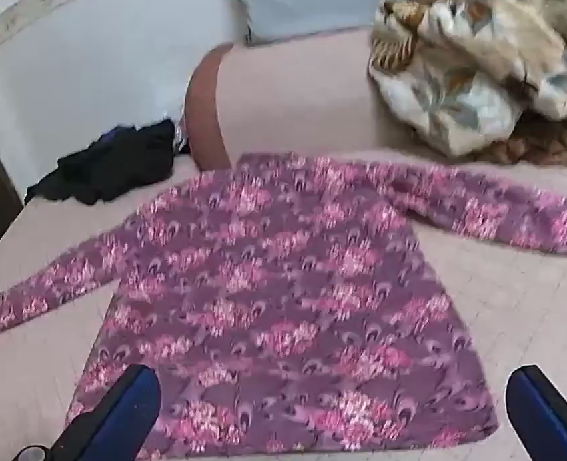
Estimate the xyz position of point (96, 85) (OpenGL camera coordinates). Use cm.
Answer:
(-52.3, 39.7, -99.8)

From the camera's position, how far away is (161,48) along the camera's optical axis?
3.151 feet

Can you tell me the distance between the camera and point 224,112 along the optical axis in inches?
31.73

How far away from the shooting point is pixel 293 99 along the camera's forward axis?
75.3cm

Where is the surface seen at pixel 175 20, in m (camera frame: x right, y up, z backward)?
(-0.289, 0.532, -0.927)

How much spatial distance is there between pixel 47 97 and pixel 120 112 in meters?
0.251

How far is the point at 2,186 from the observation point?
1.104 metres

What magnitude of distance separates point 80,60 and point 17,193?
477mm

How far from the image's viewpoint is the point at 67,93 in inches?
39.46

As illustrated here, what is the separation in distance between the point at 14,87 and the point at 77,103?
0.240 meters

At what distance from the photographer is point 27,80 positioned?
0.973 m

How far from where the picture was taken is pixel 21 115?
1.016 m

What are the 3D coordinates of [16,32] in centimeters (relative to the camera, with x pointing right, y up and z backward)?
(-79.7, 57.1, -90.3)

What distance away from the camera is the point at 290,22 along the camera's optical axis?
836 mm

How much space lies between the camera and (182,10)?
0.914 metres
